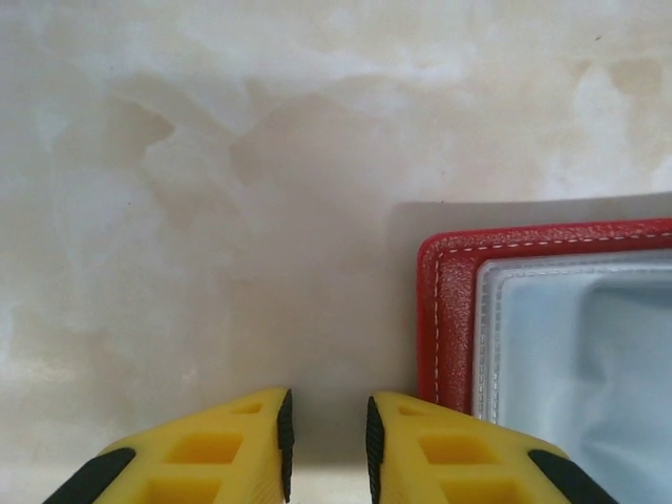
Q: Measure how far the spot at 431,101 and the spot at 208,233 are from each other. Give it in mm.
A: 51 mm
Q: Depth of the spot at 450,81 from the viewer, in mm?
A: 79 mm
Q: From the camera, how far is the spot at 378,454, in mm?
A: 84 mm
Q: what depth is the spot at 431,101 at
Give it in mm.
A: 80 mm
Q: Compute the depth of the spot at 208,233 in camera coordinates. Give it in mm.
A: 85 mm
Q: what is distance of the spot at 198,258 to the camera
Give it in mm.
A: 86 mm
